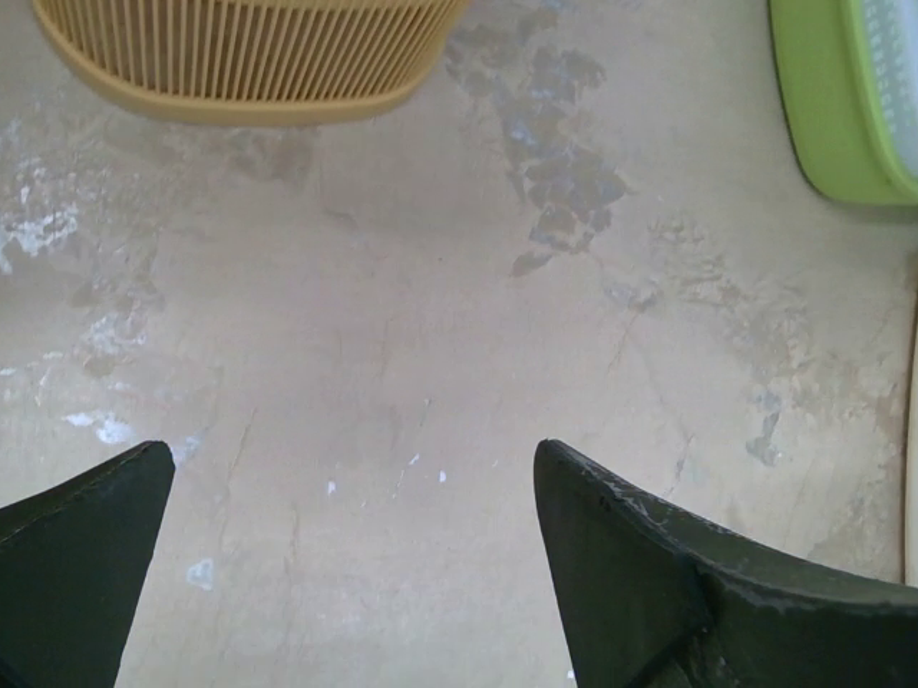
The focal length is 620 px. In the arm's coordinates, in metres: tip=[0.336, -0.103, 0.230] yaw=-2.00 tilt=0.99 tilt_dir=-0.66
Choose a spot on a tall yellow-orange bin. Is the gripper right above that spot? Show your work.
Tall yellow-orange bin: at (240, 63)
Going straight down, the gripper lands at: (247, 431)
Error right in the image ~ -0.017 m
Error up in the image ~ 0.181 m
Image right, in the arm's axes = (cos(yaw), sin(yaw)) = (cos(-2.00), sin(-2.00)) = (-0.416, -0.909)
Image up, in the arm's axes = (-sin(yaw), cos(yaw)) = (0.909, -0.416)
Move = error right * image right + error up * image up = -0.017 * (-0.416, -0.909) + 0.181 * (0.909, -0.416) = (0.172, -0.060) m
Goal = tip + move = (0.336, -0.103) + (0.172, -0.060) = (0.508, -0.163) m
Length of the move = sqrt(0.172**2 + (-0.060)**2) = 0.182 m
Lined up (within 0.02 m)? 0.182 >= 0.02, so no
